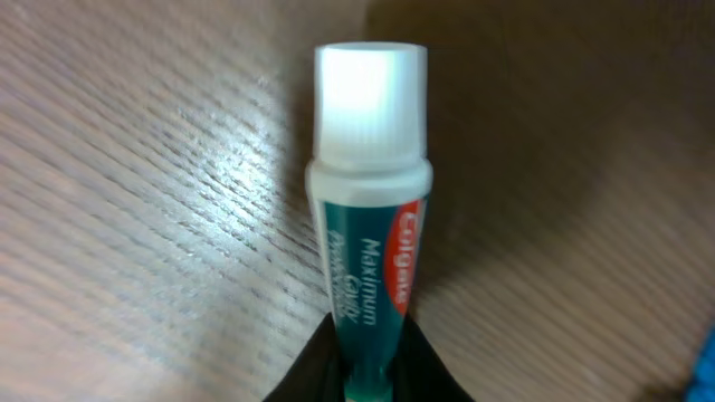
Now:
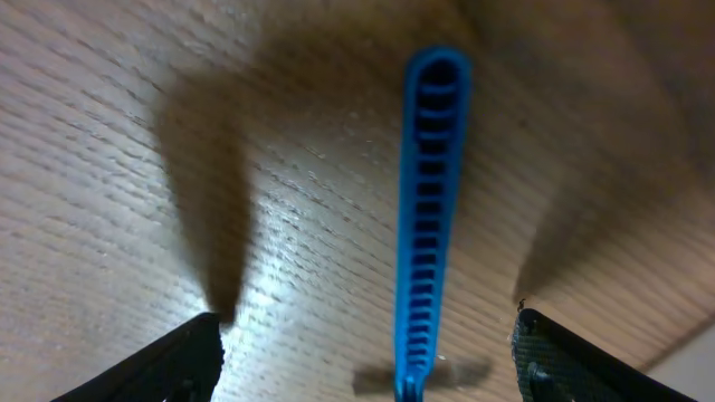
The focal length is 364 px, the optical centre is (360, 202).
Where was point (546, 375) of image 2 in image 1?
on the gripper
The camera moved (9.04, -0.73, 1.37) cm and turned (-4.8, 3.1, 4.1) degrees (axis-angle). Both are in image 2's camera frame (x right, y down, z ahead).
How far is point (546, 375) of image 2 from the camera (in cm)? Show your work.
Match in image 1: it moves with the camera, so can't triangulate
Depth ~ 7.1 cm
